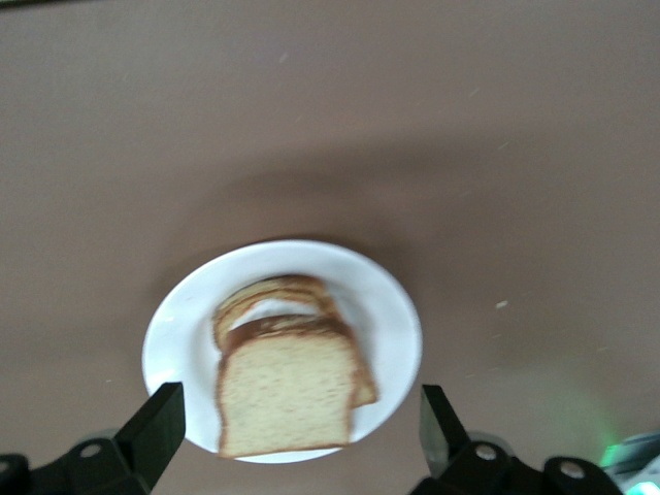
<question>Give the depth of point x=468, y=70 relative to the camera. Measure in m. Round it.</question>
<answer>About 0.29 m.</answer>
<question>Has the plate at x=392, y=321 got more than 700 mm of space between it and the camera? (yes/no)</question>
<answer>No.</answer>
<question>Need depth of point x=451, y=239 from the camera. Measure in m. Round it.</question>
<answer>Close to 0.34 m.</answer>
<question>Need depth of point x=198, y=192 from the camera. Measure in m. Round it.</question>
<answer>The camera is 0.29 m from point x=198, y=192.</answer>
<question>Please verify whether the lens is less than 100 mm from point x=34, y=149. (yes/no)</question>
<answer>No.</answer>
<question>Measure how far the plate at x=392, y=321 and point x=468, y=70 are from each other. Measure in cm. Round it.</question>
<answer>approx 20 cm</answer>
